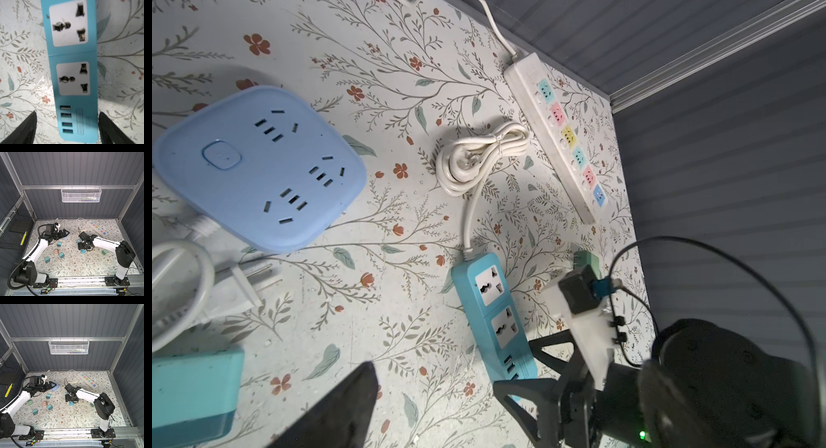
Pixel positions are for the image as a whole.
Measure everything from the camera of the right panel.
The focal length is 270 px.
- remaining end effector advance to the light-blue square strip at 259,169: 0.124 meters
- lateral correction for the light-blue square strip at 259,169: left
